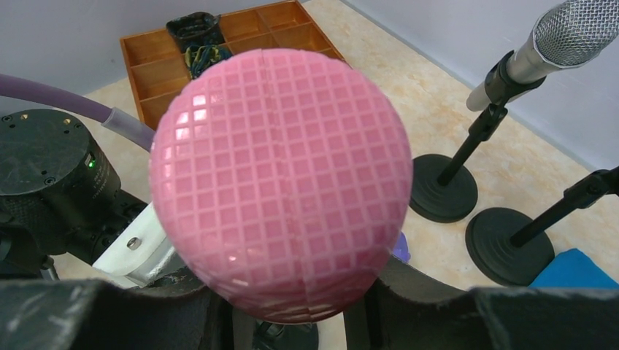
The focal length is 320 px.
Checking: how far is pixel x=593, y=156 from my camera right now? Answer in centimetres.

52.5 cm.

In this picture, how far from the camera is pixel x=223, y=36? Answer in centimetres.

56.7 cm.

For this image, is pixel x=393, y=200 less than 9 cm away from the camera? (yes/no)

Yes.

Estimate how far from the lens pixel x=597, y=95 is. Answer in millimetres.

479 mm.

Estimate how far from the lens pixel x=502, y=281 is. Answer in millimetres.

397 mm.

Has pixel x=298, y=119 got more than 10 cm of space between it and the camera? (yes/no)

No.

